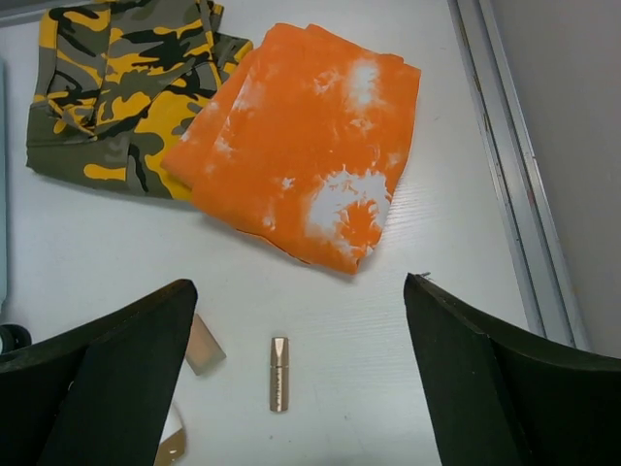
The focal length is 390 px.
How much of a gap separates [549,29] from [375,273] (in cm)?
35.9

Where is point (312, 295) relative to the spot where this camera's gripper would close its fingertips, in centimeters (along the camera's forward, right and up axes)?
(31.2, 0.6, -5.2)

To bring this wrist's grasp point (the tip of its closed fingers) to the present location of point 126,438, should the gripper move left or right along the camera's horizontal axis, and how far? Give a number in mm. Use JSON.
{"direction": "left", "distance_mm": 41}

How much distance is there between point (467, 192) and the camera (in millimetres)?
472

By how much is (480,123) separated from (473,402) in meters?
0.483

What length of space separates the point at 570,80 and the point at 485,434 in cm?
49.4

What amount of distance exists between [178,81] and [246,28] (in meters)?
0.136

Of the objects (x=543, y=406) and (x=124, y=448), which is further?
(x=124, y=448)

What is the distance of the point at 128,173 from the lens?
476 millimetres

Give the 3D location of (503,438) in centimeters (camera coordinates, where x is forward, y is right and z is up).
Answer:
(7.3, 3.7, -3.9)

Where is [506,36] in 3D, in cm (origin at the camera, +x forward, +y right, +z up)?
(52.0, 26.7, 27.3)

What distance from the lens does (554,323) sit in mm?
444

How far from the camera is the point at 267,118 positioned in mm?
457

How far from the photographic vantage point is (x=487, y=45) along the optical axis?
0.523 m

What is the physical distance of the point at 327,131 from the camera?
0.449 metres

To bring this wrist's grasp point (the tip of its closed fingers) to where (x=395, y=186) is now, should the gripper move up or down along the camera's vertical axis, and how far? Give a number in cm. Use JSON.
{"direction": "up", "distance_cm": 7.6}

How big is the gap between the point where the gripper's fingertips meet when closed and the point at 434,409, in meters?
0.063

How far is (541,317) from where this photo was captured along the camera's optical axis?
0.445 metres

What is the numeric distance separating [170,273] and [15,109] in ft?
1.134

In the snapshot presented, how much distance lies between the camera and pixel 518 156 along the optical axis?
0.489 metres

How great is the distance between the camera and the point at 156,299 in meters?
0.118

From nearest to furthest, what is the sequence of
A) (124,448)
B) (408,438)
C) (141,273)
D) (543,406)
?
(543,406), (124,448), (408,438), (141,273)

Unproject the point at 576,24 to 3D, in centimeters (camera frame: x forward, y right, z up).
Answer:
(41.7, 29.1, 23.2)

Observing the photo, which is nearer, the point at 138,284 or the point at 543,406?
the point at 543,406

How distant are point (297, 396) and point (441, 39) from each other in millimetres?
498

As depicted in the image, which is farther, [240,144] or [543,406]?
[240,144]

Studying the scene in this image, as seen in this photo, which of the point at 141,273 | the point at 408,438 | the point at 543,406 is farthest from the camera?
the point at 141,273
